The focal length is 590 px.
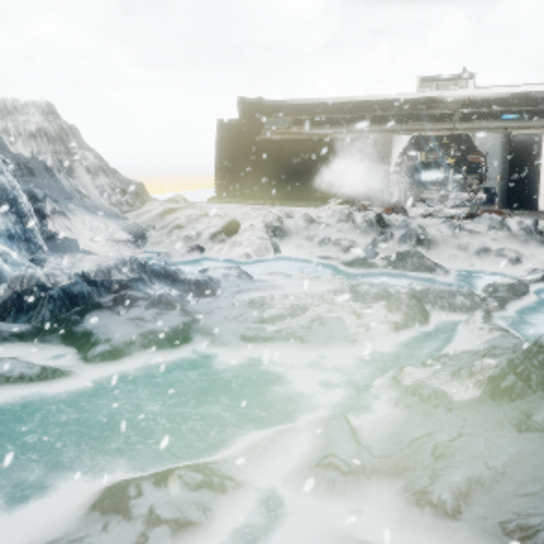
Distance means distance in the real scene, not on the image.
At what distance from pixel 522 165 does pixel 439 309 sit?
35.6 ft

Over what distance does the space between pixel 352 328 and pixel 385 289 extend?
7.69 feet

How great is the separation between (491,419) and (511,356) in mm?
1154

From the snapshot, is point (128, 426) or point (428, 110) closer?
point (128, 426)

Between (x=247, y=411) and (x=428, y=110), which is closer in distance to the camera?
(x=247, y=411)

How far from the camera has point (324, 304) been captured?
12429 mm

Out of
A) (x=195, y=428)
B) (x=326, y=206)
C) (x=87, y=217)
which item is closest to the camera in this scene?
(x=195, y=428)

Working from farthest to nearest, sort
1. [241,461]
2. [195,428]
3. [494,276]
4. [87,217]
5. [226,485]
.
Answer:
1. [87,217]
2. [494,276]
3. [195,428]
4. [241,461]
5. [226,485]

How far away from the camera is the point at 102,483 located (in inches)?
262

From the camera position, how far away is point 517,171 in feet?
69.8

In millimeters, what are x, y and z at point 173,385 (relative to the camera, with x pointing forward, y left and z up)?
(9800, 1648, -1860)

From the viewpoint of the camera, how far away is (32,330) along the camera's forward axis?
11211 mm

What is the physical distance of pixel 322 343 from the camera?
10.9 meters

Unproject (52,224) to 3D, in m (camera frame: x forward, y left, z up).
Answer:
(21.03, 7.94, 1.73)

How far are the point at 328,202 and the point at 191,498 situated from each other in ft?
64.0

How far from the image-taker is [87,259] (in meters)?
18.2

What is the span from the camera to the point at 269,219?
2143 cm

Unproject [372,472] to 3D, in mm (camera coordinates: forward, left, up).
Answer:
(6678, -1101, -2202)

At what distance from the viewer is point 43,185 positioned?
23.1 m

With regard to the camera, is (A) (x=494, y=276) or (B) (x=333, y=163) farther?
(B) (x=333, y=163)

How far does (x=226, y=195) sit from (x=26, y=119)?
30.6 ft

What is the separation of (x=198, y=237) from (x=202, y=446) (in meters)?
13.4

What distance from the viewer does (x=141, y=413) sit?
884 cm
